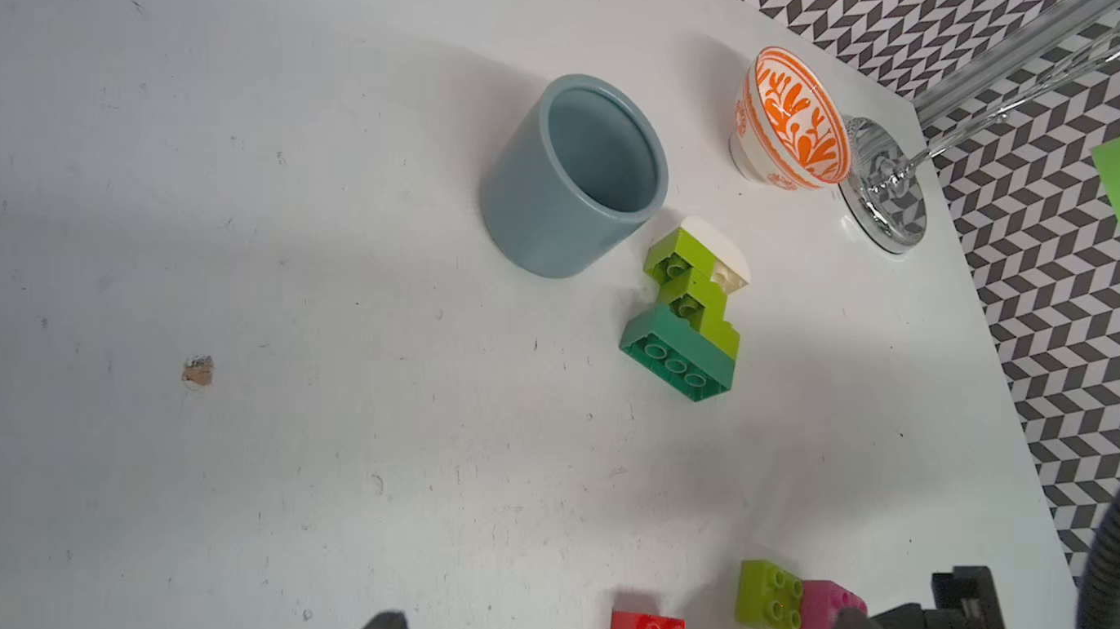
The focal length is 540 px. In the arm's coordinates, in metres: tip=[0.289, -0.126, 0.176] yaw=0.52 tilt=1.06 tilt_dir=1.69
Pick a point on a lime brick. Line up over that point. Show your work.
Lime brick: at (770, 595)
Where the gripper would land: (359, 612)
Offset right in the picture: about 0.219 m
Offset up in the picture: about 0.007 m
Picture right, in the arm's axes = (cos(yaw), sin(yaw)) = (cos(0.52), sin(0.52)) = (0.868, 0.497)
Picture up, in the arm's axes = (-sin(yaw), cos(yaw)) = (-0.497, 0.868)
Move = offset right * picture right + offset up * picture up = 0.219 * (0.868, 0.497) + 0.007 * (-0.497, 0.868) = (0.187, 0.115) m
Goal = tip + move = (0.289, -0.126) + (0.187, 0.115) = (0.476, -0.011) m
Length of the move = sqrt(0.187^2 + 0.115^2) = 0.220 m
Lined up before moving (within 0.02 m)? 0.220 >= 0.02, so no
